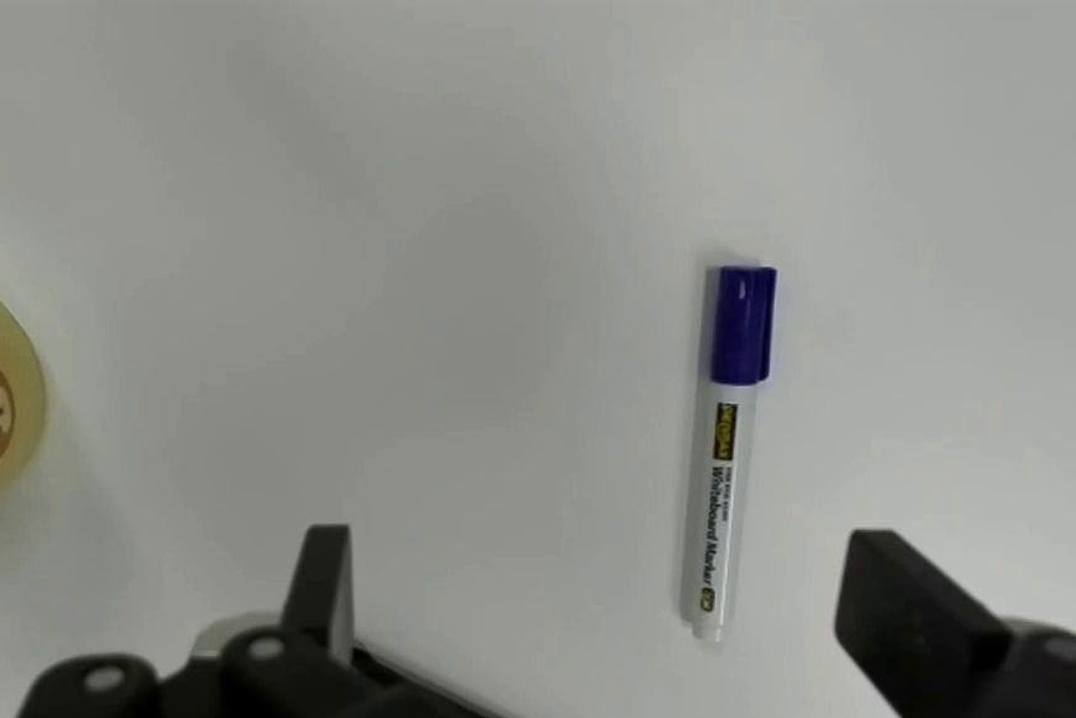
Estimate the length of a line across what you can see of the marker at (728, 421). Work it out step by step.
Physical size ≈ 13.0 cm
Edges: (696, 636), (751, 268)
Apparent size = √((751 - 696)² + (636 - 268)²) = 372 px
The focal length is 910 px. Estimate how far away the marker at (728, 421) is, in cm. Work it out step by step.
Depth = focal length · physical size / apparent size = 910 · 13.0 / 372 = 31.8 cm
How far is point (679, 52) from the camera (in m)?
0.284
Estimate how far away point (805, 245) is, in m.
0.300
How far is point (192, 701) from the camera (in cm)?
11.3
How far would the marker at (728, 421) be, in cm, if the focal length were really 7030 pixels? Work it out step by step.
Depth = focal length · physical size / apparent size = 7030 · 13.0 / 372 = 245.7 cm
